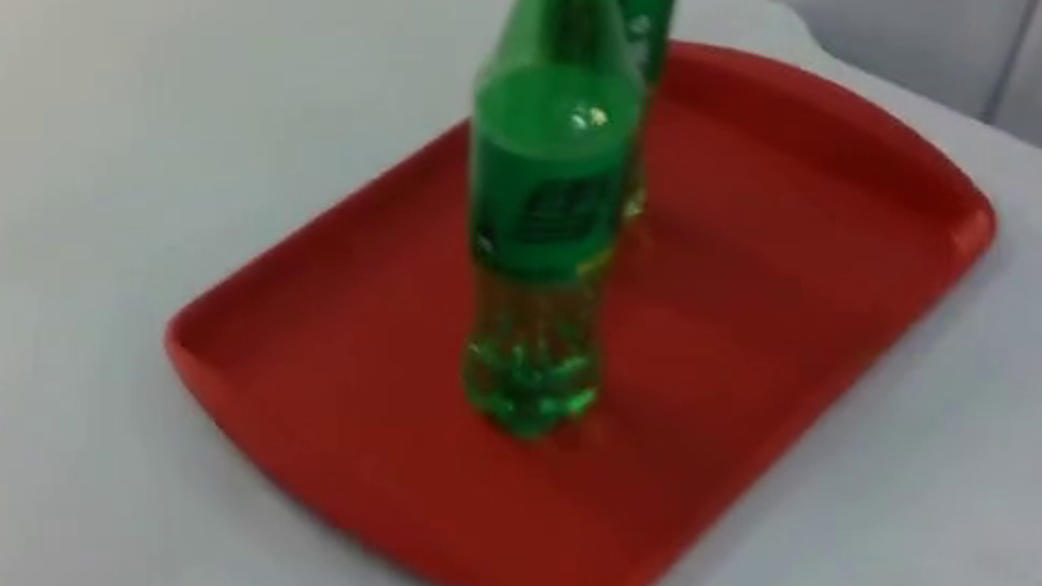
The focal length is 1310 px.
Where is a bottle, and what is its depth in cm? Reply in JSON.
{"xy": [560, 89], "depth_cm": 45.7}
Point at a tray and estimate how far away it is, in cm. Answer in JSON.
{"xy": [806, 227], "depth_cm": 66.7}
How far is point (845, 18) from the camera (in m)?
0.790
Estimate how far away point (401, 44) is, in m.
0.803
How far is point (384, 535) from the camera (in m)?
0.533
